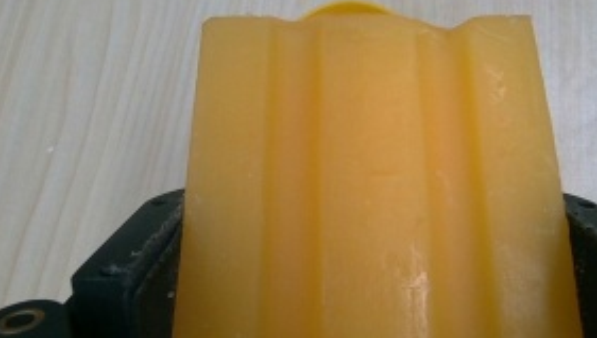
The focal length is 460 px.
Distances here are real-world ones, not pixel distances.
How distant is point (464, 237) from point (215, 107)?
0.05m

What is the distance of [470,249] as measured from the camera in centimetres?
7.5

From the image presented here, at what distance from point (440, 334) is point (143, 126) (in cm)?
18.8

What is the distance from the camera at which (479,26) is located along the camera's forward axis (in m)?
0.09

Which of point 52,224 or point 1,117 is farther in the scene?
point 1,117

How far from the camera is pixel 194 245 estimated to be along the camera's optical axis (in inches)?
3.15

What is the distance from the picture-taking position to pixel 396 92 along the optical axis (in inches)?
3.32

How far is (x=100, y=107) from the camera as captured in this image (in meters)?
0.23

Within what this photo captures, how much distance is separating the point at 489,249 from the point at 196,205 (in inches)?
2.00

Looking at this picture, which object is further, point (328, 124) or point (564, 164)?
point (564, 164)

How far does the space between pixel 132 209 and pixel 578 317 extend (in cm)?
18.7

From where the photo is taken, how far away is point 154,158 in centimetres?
22.0

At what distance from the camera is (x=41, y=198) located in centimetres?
22.3

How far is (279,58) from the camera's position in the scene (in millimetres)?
89

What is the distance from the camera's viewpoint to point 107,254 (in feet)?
0.23

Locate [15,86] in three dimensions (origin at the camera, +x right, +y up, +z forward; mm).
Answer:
(-144, 42, 245)

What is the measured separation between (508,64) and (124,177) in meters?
0.18

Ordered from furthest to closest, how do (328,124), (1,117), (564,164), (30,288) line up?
(1,117), (30,288), (564,164), (328,124)

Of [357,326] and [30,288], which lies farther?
[30,288]

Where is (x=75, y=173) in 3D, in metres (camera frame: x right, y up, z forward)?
(-0.105, -0.002, 0.224)

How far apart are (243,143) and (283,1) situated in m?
0.17

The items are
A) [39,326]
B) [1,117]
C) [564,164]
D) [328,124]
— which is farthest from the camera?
[1,117]

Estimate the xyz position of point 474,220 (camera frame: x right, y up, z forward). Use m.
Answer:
(0.030, -0.009, 0.077)
